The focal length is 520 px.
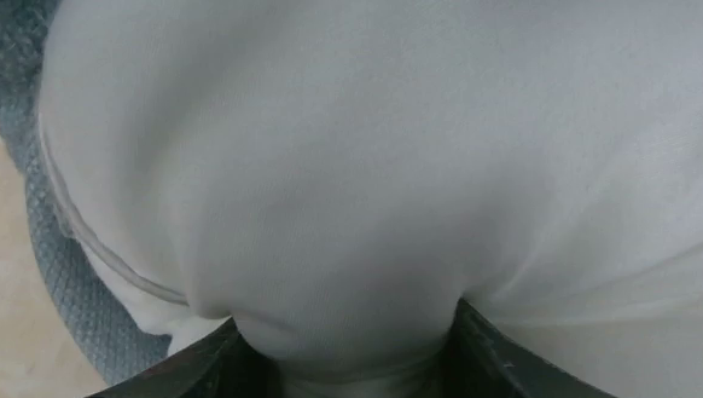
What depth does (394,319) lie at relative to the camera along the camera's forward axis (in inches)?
4.97

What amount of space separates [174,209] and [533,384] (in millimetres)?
97

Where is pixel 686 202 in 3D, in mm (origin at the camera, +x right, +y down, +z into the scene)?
(101, 1, 152)

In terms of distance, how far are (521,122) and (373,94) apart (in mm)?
42

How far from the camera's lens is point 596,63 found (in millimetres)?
152

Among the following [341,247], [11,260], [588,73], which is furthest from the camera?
[11,260]

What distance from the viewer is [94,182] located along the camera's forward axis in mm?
143

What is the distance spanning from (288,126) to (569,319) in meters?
0.106

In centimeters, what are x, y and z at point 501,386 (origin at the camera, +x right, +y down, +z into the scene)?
(2.4, 3.0, 8.0)

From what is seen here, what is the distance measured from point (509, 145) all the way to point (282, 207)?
0.063 m

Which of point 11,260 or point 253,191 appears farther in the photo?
point 11,260

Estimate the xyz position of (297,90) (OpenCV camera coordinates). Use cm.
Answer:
(-1.4, -2.8, 13.7)

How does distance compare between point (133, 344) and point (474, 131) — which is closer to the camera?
point (474, 131)

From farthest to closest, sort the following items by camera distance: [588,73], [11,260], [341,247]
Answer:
[11,260] > [588,73] > [341,247]

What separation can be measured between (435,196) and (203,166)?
0.196 feet

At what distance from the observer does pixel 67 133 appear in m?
0.146

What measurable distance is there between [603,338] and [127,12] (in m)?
0.172

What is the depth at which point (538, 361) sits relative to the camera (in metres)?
0.094

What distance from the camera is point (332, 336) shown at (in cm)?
12.3

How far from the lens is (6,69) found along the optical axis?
0.551ft

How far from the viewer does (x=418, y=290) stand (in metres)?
0.130

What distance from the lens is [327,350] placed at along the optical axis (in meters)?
0.123
